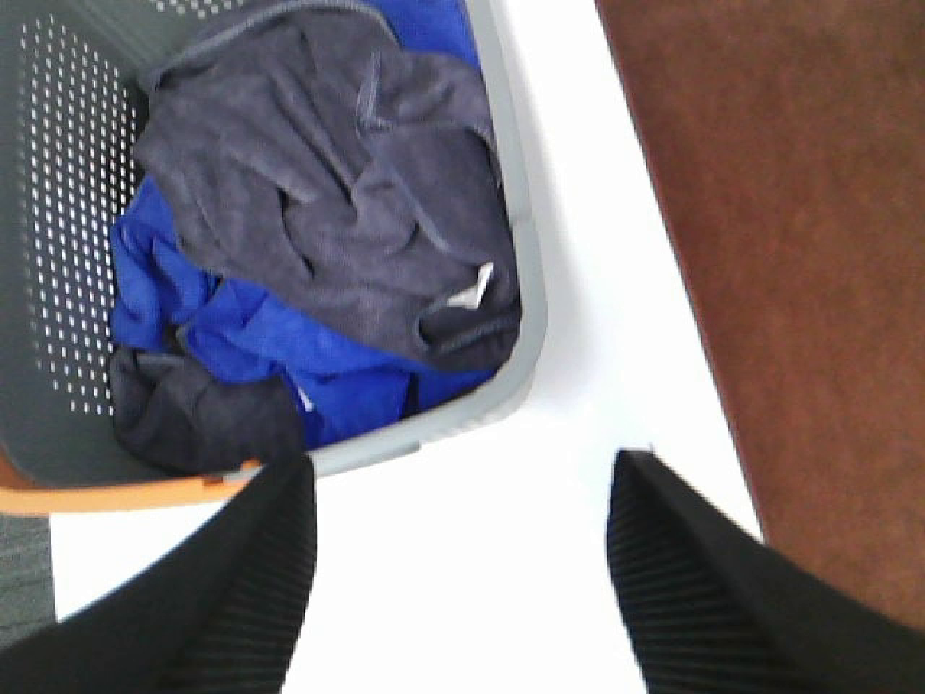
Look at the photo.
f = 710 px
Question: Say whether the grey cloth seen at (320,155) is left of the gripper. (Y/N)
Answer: Y

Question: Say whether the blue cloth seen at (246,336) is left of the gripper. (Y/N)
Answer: Y

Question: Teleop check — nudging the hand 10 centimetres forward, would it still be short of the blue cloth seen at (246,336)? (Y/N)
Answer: Y

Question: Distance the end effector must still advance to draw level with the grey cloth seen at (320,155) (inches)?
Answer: 12.8 inches

